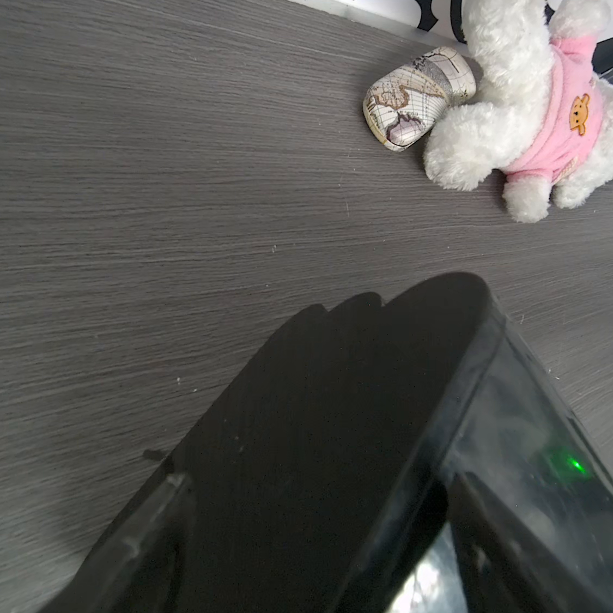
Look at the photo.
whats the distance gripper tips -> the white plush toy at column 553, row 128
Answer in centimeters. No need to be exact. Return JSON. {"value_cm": 43}
